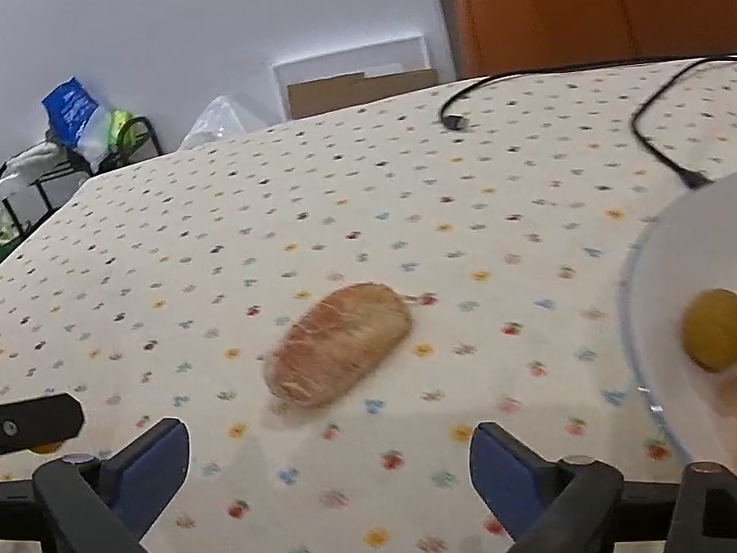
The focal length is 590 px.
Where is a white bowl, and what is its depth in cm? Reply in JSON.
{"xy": [708, 233], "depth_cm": 19.8}
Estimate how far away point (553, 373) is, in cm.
20.6
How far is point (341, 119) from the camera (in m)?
0.503
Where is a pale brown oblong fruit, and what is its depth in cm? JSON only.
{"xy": [339, 344], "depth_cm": 23.6}
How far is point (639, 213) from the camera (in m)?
0.269
